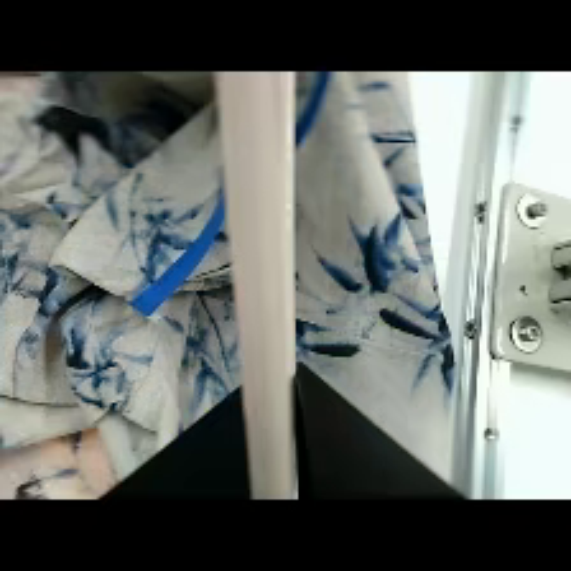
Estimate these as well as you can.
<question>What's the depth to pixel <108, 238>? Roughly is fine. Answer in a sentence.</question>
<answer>Relative to the camera, pixel <108, 238> sits at a depth of 0.25 metres.</answer>
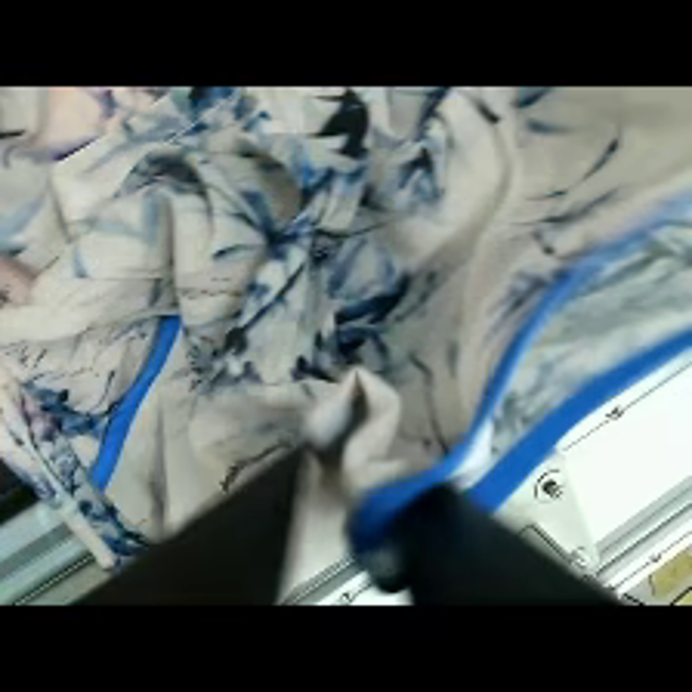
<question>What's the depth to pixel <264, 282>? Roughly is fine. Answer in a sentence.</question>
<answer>Relative to the camera, pixel <264, 282> sits at a depth of 0.28 metres.</answer>
